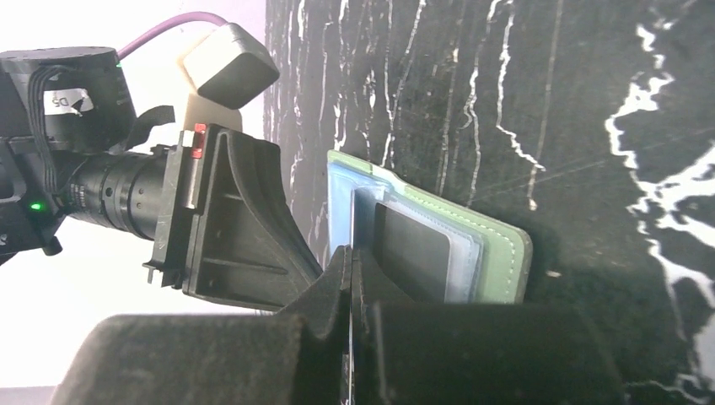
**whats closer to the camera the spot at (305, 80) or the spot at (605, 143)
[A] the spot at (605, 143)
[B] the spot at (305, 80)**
A

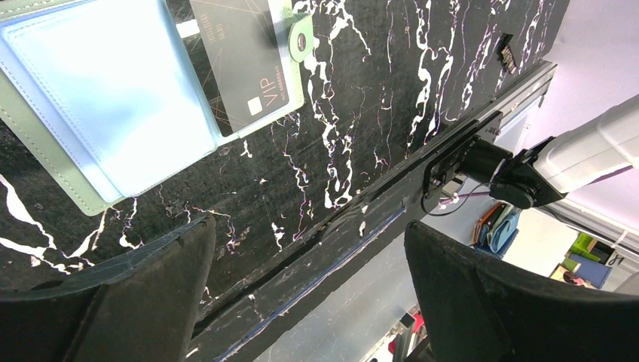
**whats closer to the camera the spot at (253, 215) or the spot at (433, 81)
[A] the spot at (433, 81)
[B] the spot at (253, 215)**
B

